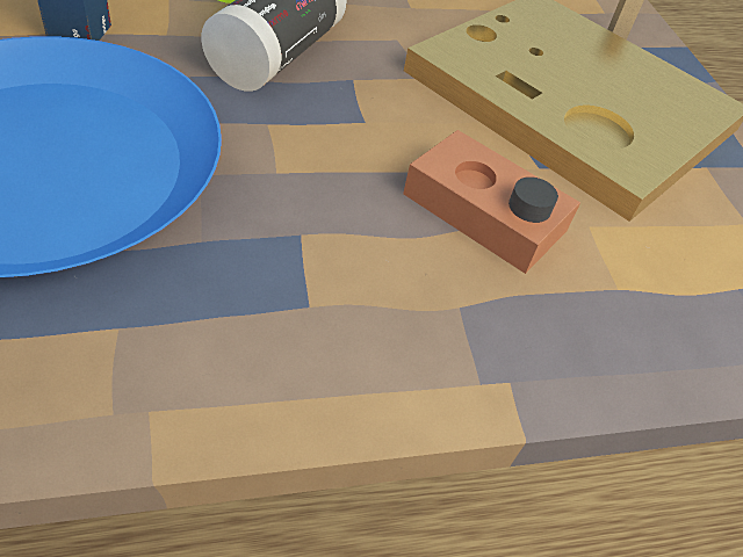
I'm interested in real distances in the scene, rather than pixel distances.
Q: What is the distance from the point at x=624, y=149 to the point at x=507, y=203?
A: 11.9 centimeters
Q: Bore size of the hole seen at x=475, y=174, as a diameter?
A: 2.6 centimeters
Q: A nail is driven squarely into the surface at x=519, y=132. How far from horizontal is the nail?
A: 0°
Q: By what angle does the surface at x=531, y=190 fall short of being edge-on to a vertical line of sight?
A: 90°
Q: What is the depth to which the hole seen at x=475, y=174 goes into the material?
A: 0.7 centimeters
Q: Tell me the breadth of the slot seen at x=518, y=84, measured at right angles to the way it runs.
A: 1.4 centimeters
